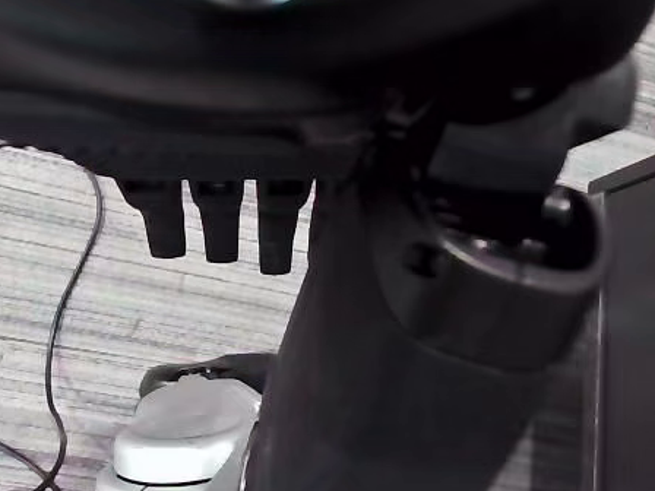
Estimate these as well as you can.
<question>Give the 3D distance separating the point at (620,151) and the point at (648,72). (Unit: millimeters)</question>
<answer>180mm</answer>
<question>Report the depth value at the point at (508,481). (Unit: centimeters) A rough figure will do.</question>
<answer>60cm</answer>
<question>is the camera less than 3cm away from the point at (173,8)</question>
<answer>no</answer>
